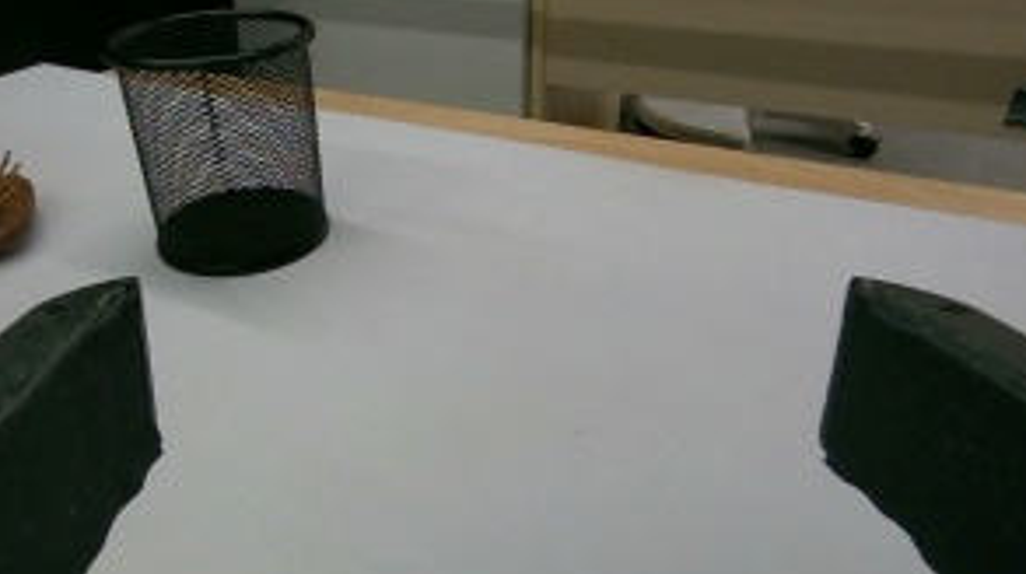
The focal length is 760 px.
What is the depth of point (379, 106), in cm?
60.1
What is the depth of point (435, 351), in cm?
28.3
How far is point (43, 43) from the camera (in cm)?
153.2
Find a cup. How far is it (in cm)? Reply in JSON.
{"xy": [211, 64], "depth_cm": 29.1}
